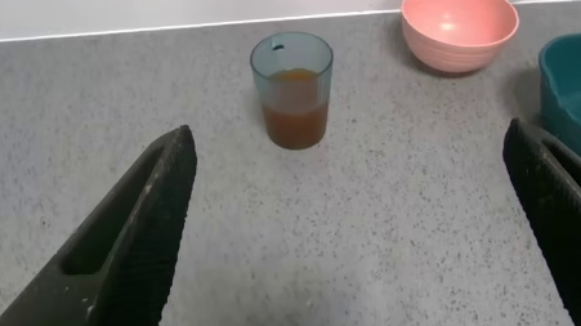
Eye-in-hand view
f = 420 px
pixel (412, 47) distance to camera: 53.0 cm
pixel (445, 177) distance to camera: 44.6 cm
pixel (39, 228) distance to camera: 44.2 cm
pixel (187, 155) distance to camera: 11.7 cm
